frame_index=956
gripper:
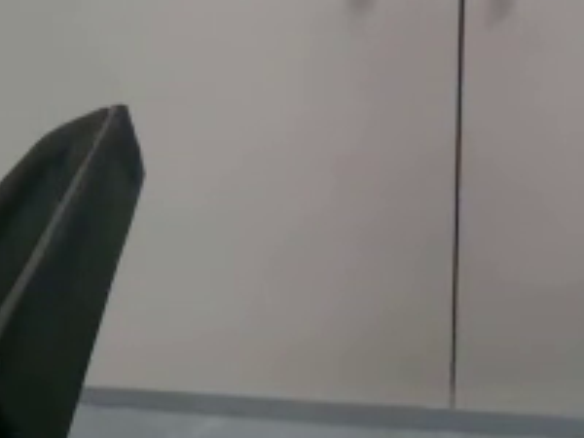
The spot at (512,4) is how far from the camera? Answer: 20.1in.
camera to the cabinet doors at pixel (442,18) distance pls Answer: 20.6in.
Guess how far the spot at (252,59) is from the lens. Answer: 22.5in.
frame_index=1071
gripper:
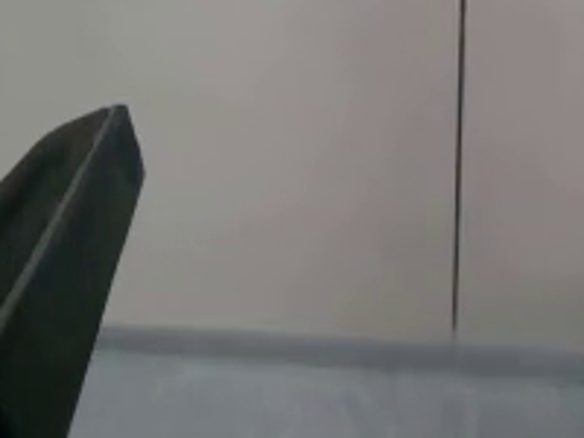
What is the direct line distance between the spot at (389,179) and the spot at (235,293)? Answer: 7.1in.
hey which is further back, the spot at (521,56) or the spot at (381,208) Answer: The spot at (381,208).
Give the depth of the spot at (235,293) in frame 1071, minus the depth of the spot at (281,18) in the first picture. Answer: 8.2in.
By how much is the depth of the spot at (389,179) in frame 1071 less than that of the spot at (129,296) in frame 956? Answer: 5.0in.
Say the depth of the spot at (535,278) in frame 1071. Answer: 27.0in.
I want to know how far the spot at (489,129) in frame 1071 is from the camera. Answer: 23.1in.
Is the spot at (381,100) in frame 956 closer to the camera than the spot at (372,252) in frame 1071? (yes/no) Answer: Yes.
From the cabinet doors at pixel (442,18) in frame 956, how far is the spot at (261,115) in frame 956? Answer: 5.4in.
